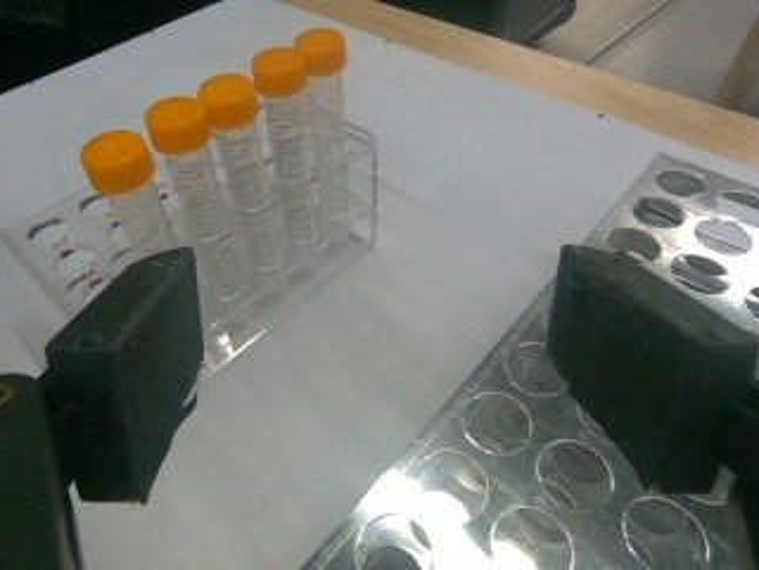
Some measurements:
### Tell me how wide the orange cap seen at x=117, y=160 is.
1.9 cm

